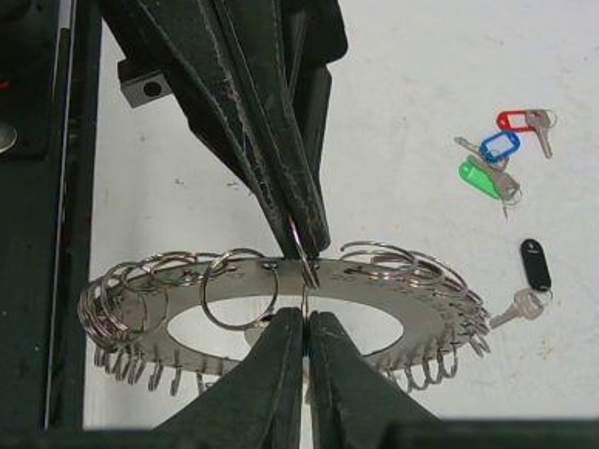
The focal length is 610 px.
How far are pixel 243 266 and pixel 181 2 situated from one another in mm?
69

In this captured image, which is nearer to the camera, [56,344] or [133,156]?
[56,344]

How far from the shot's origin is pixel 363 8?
616mm

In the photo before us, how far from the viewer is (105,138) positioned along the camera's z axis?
0.500 meters

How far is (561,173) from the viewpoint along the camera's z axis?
0.562m

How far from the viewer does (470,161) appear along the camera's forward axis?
549 millimetres

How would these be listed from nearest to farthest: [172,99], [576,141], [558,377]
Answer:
[558,377], [172,99], [576,141]

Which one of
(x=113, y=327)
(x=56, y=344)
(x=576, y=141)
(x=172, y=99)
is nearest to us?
(x=113, y=327)

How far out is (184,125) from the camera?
518 mm

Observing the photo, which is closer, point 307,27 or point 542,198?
point 307,27

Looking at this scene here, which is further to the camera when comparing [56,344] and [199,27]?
[56,344]

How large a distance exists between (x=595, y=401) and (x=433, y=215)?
19.6 centimetres

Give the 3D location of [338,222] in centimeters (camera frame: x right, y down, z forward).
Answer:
(3.2, -0.1, 49.8)

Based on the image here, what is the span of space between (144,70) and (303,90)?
5.5 centimetres

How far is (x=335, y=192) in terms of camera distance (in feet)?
1.678

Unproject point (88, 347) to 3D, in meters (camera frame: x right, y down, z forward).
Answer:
(-0.146, 0.086, 0.421)

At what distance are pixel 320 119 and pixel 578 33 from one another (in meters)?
0.576

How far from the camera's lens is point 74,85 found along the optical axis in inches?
20.42

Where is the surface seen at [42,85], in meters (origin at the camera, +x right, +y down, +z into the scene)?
(-0.208, -0.112, 0.501)

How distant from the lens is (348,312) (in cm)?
45.8

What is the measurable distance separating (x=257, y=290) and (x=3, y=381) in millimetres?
305

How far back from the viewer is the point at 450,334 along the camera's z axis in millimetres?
201
